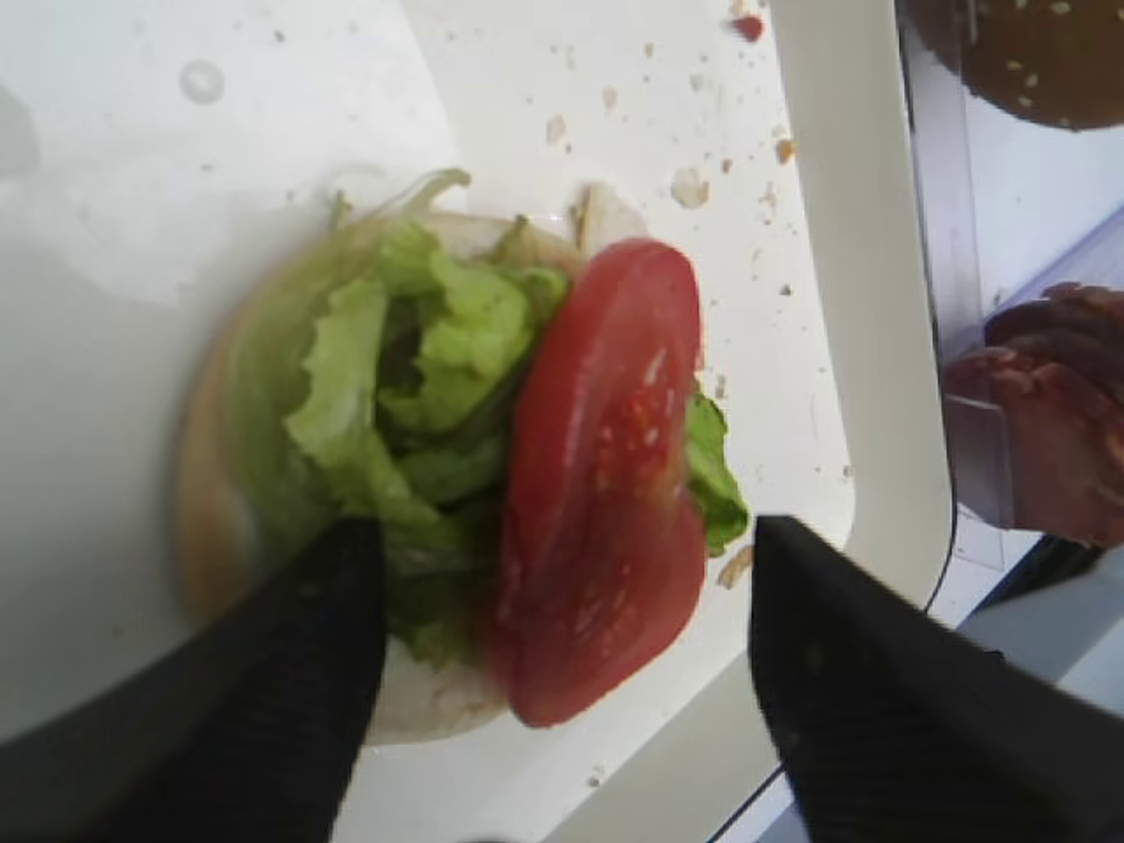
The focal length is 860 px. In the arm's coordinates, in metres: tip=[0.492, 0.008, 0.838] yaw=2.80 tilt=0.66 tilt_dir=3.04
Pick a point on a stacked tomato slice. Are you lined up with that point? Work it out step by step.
Stacked tomato slice: at (599, 483)
Where the gripper would land if lowered straight down: (562, 574)
Offset right in the image ≈ 0.009 m
Offset up in the image ≈ 0.012 m
Image right, in the arm's axes = (cos(yaw), sin(yaw)) = (cos(2.80), sin(2.80)) = (-0.942, 0.335)
Image up, in the arm's axes = (-sin(yaw), cos(yaw)) = (-0.335, -0.942)
Move = offset right * image right + offset up * image up = 0.009 * (-0.942, 0.335) + 0.012 * (-0.335, -0.942) = (-0.012, -0.008) m
Target = tip + move = (0.492, 0.008) + (-0.012, -0.008) = (0.480, 0.000) m
Length of the move = sqrt((-0.012)^2 + (-0.008)^2) = 0.014 m
Lined up (within 0.02 m)? 0.014 < 0.02, so yes
